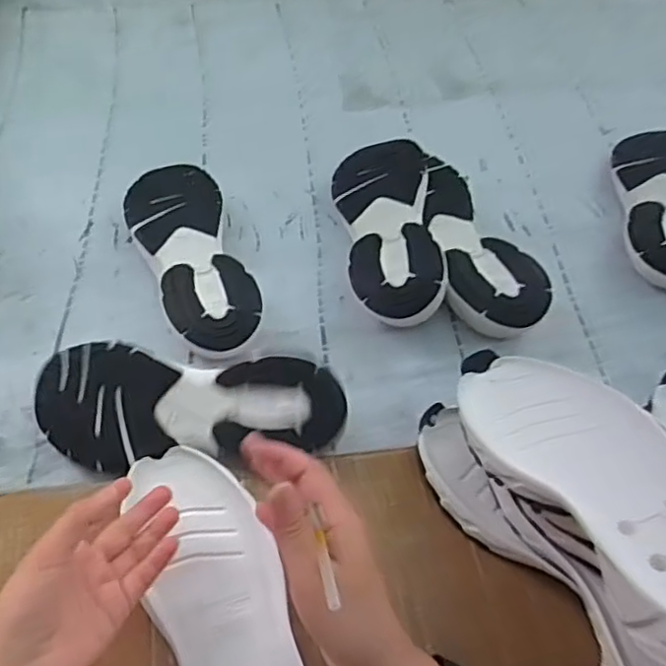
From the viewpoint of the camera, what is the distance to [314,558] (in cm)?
34.2

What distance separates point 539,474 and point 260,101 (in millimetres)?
600

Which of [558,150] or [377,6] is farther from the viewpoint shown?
[377,6]

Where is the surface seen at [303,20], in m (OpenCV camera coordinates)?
(-0.044, -0.470, 0.937)

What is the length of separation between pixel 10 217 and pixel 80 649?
49.4 cm

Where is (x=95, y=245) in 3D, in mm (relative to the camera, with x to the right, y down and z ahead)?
(-255, -93, 657)

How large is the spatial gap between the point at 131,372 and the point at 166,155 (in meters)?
0.34

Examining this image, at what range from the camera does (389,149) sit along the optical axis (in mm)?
729

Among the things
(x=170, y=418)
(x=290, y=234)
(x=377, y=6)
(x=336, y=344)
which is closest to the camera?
(x=170, y=418)

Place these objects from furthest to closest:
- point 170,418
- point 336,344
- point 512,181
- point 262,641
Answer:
1. point 512,181
2. point 336,344
3. point 170,418
4. point 262,641

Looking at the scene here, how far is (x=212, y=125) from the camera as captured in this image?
2.554 ft

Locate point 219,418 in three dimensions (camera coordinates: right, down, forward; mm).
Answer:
(-92, 68, 508)

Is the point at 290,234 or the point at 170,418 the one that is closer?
the point at 170,418

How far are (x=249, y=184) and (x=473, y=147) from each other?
0.29 m

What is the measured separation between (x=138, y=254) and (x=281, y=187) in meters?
0.19

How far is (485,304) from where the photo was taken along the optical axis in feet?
2.04

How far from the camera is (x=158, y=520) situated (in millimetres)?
429

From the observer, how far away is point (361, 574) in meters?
0.35

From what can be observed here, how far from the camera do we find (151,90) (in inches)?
31.92

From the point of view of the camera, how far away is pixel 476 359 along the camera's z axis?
50.9 centimetres

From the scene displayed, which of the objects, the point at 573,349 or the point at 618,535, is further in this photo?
the point at 573,349

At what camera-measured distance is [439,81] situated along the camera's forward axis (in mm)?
889

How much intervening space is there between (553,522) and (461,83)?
645 mm
